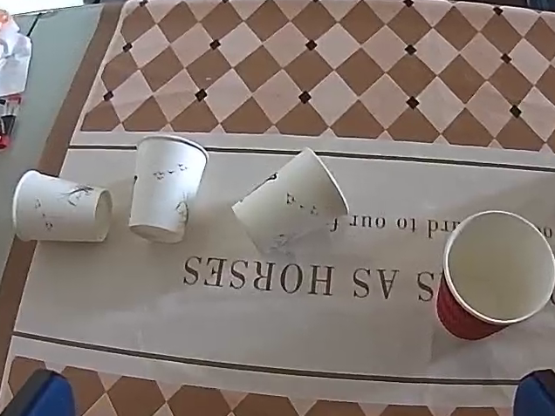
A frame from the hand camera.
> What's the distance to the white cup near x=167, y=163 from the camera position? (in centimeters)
50.3
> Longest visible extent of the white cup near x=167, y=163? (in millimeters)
103
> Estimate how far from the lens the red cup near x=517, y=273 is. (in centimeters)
40.7
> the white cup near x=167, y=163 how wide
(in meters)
0.061
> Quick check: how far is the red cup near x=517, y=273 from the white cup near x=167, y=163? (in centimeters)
33.0
